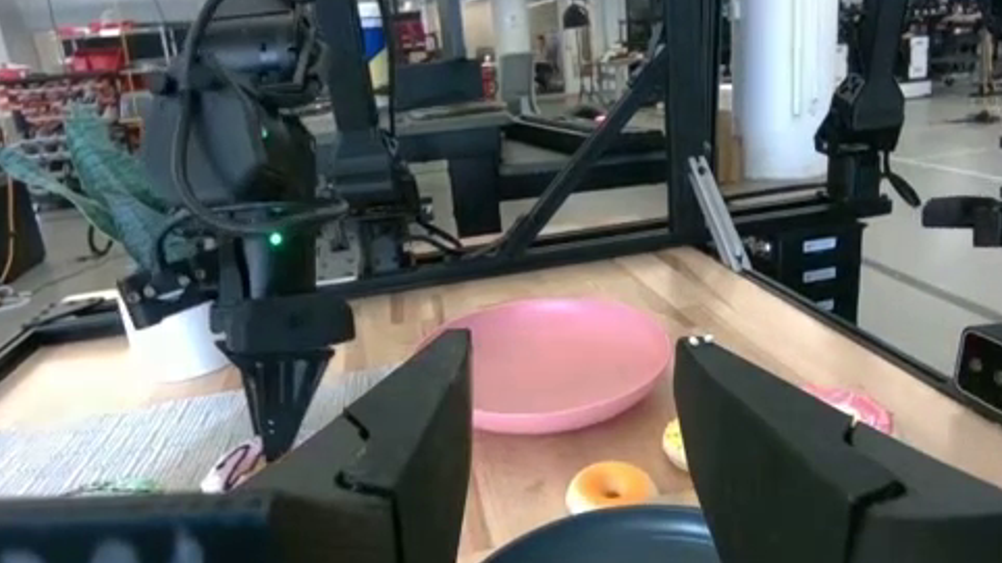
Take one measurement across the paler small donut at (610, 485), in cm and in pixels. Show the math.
Real size ≈ 4.6 cm
Edges: (568, 491), (650, 477)
Size in the image = √((650 − 568)² + (491 − 477)²) = 83 px
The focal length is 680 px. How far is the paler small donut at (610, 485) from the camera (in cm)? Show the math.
Depth = focal length × real size ÷ size in the image = 680 × 4.6 ÷ 83 = 37.7 cm
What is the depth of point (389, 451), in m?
0.066
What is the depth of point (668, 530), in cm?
31.2
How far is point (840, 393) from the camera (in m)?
0.416
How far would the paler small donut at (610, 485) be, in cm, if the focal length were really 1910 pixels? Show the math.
Depth = focal length × real size ÷ size in the image = 1910 × 4.6 ÷ 83 = 105.9 cm
